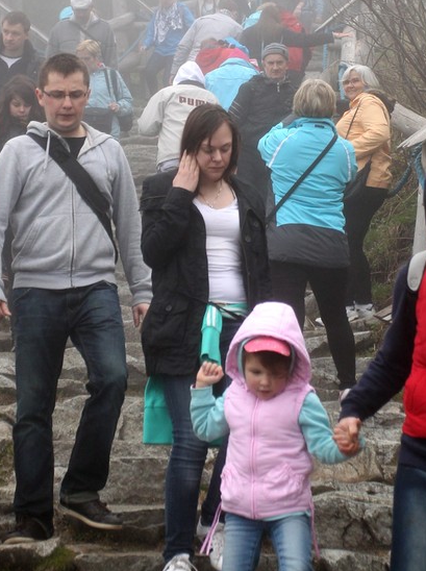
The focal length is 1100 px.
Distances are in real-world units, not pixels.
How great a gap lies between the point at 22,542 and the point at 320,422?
145 centimetres

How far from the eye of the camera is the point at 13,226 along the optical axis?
15.3 ft

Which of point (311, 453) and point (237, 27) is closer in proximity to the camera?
point (311, 453)

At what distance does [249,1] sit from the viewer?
60.1ft

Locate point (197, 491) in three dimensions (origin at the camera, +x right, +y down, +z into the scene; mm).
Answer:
(-56, 747, 4057)

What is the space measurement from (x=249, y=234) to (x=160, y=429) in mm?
818

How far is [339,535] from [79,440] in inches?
44.9

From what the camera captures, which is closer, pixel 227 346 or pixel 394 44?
pixel 227 346

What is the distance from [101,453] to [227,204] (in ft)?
3.73

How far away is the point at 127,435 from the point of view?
20.1 ft

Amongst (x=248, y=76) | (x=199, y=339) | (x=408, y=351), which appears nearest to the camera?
(x=408, y=351)

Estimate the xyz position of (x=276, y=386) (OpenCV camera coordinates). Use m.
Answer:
(0.21, 0.33, 3.59)

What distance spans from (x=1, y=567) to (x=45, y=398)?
26.2 inches

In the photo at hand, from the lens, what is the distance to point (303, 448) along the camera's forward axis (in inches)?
141

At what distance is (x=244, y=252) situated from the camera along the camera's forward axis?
426 cm

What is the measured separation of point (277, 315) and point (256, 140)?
14.4 ft

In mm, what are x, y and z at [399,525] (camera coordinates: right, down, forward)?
(521, 670, 3094)

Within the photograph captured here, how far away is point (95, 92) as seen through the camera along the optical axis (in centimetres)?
1020

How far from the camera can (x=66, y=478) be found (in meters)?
4.62

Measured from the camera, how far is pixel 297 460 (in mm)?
3578

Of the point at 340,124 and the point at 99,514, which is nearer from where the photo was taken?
the point at 99,514

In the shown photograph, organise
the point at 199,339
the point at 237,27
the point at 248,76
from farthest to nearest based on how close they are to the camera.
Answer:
1. the point at 237,27
2. the point at 248,76
3. the point at 199,339

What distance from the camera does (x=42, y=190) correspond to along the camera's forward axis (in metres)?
4.61
